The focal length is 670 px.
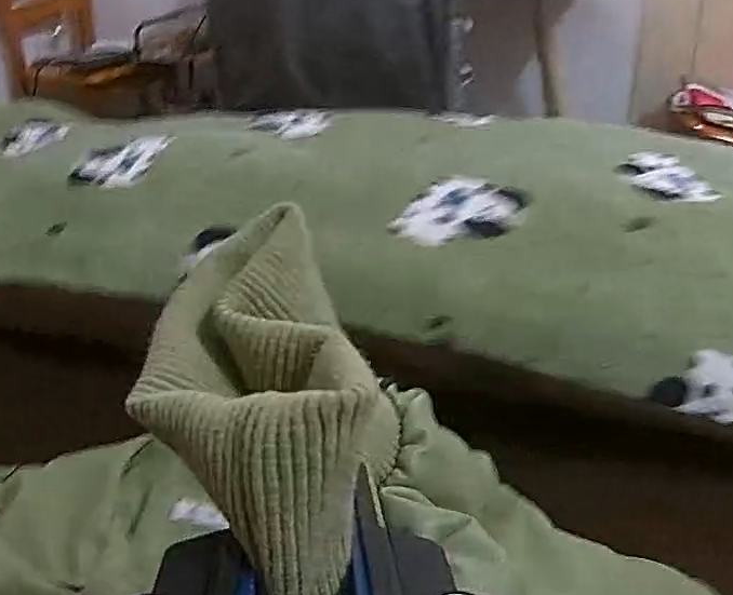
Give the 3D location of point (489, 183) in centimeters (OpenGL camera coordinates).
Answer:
(11.5, 10.7, -61.0)

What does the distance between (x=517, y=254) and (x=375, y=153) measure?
19.8 centimetres

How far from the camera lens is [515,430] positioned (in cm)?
53.6

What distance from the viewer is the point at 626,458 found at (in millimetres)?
512

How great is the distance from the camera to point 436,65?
3.854 feet

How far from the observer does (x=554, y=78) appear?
1554 mm

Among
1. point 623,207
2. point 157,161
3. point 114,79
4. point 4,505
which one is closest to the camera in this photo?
point 4,505

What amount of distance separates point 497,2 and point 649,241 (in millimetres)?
1396

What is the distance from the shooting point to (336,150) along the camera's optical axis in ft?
2.17

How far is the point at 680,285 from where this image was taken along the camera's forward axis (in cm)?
50.9

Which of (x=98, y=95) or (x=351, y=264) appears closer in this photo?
(x=351, y=264)

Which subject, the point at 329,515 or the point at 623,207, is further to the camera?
the point at 623,207

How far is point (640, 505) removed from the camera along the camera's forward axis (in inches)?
18.65

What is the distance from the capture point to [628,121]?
1.84m

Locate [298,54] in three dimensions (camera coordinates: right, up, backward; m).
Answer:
(-0.118, 0.451, -1.174)

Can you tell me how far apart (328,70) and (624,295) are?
0.85m

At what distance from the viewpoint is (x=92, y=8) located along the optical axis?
200.1 cm

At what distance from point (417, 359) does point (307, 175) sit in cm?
21.7

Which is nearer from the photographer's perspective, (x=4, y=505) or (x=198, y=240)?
(x=4, y=505)

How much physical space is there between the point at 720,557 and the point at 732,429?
0.343 ft

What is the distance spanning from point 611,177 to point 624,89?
4.509ft

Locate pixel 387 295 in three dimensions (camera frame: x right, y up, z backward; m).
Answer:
(0.016, 0.002, -0.512)

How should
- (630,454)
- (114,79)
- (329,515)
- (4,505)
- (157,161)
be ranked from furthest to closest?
(114,79) > (157,161) > (630,454) > (4,505) > (329,515)
